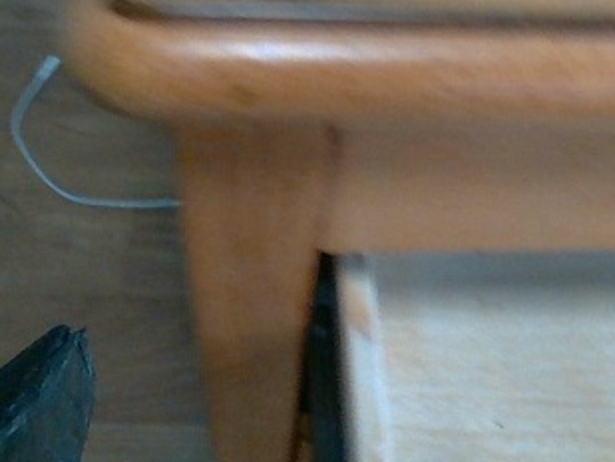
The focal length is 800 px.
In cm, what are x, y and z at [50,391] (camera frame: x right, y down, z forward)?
(-2.9, 1.8, 9.3)

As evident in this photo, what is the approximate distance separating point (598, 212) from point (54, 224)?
60.4 centimetres

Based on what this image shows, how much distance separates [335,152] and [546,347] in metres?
0.191

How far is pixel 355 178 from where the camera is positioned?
19.4cm

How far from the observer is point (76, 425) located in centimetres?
10.1

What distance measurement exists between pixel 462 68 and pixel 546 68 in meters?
0.016

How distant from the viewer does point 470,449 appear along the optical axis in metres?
0.311

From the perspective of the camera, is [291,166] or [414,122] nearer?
[414,122]

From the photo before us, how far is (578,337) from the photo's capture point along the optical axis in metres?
0.339

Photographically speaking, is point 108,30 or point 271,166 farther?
point 271,166

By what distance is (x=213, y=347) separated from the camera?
0.270 meters

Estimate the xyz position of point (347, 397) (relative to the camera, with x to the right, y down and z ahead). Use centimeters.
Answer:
(1.2, 5.1, 24.6)

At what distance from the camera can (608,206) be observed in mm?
209

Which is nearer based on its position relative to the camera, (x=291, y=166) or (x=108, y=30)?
(x=108, y=30)

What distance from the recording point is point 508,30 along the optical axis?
0.150m

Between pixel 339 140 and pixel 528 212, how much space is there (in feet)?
0.204

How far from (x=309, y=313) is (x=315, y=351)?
0.98 inches

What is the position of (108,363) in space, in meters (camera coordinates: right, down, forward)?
(-0.162, 0.108, 0.658)

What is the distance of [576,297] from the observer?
349mm

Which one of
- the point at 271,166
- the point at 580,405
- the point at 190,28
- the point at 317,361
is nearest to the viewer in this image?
the point at 190,28

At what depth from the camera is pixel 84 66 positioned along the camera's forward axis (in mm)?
153

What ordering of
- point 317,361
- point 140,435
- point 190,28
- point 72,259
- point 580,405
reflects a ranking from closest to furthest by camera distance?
point 190,28 < point 317,361 < point 580,405 < point 140,435 < point 72,259

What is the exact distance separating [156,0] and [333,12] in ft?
0.108
